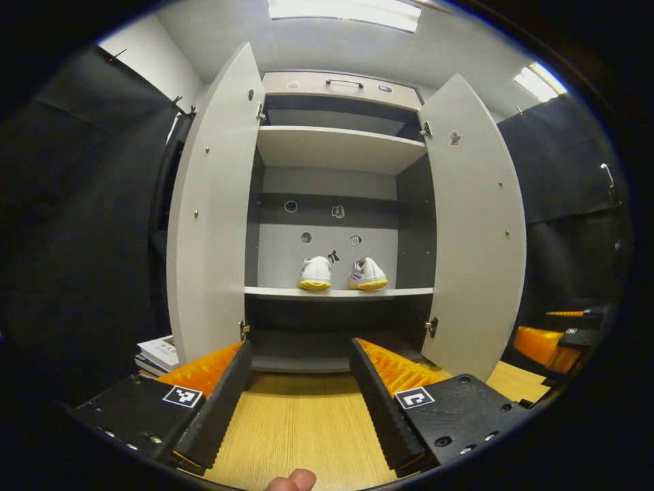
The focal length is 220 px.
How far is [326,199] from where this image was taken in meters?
0.820

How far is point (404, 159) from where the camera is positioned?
0.681m

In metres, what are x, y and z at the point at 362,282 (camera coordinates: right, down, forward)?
(0.088, 0.102, 0.519)

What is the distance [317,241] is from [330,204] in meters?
0.167

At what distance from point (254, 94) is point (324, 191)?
0.484 metres

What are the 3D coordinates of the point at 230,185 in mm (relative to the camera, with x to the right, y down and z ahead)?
(-199, -143, 407)

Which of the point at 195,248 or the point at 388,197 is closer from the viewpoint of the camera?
the point at 195,248

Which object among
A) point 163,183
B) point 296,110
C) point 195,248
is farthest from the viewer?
point 163,183

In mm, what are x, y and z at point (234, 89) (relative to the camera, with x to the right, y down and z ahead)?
(-182, -369, 307)

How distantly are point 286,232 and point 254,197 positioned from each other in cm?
20.0

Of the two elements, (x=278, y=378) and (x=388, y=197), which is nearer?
(x=278, y=378)

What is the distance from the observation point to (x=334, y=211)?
824 mm

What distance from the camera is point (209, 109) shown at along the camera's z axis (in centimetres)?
24.2

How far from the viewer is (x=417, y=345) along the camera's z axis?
0.561 metres

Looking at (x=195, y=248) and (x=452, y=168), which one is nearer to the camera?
(x=195, y=248)

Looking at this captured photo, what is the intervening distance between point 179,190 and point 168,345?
56.0cm

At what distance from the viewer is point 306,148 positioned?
65.2 cm

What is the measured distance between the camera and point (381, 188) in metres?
0.844

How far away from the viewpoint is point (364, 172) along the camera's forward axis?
832 mm

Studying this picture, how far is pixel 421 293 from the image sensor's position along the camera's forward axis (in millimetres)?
544

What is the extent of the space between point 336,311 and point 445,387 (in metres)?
0.759

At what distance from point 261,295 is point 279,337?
0.268m

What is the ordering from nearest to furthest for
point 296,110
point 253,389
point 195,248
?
1. point 195,248
2. point 253,389
3. point 296,110
